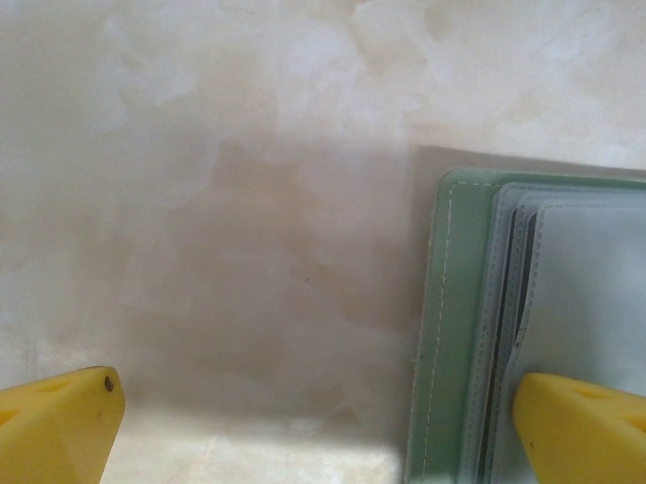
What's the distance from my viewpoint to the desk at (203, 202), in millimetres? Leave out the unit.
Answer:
101
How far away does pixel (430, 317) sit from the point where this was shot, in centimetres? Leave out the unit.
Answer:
9.3
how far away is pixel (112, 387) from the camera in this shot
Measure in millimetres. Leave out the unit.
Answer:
91
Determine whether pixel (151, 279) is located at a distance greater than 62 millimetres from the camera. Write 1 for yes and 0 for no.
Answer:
1
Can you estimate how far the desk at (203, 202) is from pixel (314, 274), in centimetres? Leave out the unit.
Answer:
3.4
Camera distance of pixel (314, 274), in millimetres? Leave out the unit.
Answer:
102
